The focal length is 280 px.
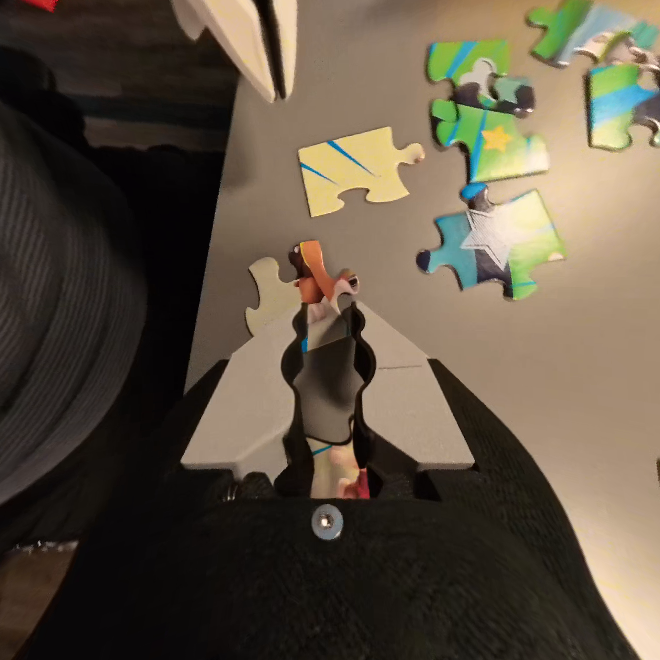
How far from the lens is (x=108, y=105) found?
98.2 centimetres

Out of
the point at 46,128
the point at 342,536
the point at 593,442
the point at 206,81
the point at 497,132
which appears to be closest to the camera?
the point at 342,536

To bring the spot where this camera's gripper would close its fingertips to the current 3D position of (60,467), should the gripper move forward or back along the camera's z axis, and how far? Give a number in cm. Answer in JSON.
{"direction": "forward", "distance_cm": 7.3}

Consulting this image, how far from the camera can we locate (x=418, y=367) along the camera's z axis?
9.1 centimetres

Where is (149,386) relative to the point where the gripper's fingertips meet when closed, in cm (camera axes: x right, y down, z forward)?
(-16.3, 6.4, 9.7)

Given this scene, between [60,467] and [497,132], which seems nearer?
[497,132]

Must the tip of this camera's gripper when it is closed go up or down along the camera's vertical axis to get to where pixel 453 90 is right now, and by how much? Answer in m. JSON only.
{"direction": "up", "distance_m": 0.130}

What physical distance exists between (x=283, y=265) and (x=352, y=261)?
0.132 feet

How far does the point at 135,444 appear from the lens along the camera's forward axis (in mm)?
250

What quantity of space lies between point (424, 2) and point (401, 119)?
80 mm

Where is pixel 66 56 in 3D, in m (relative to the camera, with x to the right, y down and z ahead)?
(-0.970, -1.008, 1.020)

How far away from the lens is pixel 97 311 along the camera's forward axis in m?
0.21

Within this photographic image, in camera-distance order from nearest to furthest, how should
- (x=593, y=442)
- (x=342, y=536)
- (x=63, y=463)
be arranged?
(x=342, y=536) → (x=593, y=442) → (x=63, y=463)

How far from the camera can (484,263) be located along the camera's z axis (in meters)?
0.15

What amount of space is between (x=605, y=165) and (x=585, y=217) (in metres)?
0.03

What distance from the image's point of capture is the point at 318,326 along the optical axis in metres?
0.16

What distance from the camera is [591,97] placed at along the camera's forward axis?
0.517ft

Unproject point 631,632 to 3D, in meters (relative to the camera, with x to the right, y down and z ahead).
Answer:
(0.139, 0.140, 0.128)

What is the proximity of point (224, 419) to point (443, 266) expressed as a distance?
136mm

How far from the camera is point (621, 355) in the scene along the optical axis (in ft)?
0.47

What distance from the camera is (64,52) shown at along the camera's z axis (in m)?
1.02

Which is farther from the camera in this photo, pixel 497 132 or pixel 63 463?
pixel 63 463

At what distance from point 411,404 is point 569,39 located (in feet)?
0.79

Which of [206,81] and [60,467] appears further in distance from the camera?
[206,81]

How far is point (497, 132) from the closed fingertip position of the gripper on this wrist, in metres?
0.14

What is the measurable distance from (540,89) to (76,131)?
404 millimetres

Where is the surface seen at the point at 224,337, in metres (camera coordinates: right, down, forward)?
(-0.060, 0.004, 0.159)
